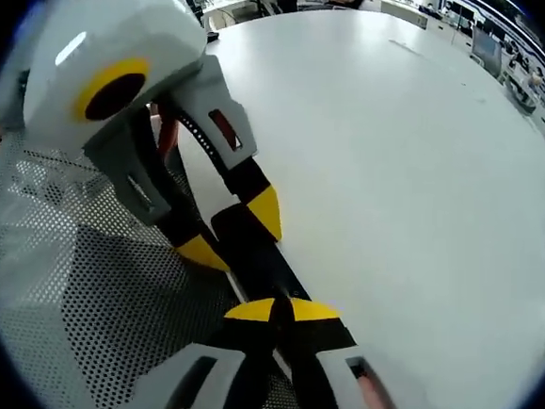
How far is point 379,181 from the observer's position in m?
0.169

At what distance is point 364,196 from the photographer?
0.166m

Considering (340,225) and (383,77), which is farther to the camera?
(383,77)

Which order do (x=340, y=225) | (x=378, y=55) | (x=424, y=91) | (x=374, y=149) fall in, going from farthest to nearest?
(x=378, y=55) → (x=424, y=91) → (x=374, y=149) → (x=340, y=225)

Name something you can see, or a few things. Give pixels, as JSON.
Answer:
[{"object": "mesh", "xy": [66, 267]}]

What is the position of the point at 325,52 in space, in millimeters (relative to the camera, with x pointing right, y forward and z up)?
(100, 301, 304)

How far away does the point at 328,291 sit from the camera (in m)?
0.138

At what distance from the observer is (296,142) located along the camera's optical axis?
202mm

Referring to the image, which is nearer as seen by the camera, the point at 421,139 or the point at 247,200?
the point at 247,200

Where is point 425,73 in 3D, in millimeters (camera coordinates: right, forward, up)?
(318, 254, 283)

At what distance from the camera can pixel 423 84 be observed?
0.234 m

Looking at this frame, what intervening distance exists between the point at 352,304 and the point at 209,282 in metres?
0.120

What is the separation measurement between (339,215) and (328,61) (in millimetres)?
293

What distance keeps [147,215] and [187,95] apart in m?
0.083

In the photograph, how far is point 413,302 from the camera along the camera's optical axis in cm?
11.9

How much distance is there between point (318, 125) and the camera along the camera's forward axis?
0.209 meters

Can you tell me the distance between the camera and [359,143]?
0.191m

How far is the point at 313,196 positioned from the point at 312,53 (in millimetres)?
319
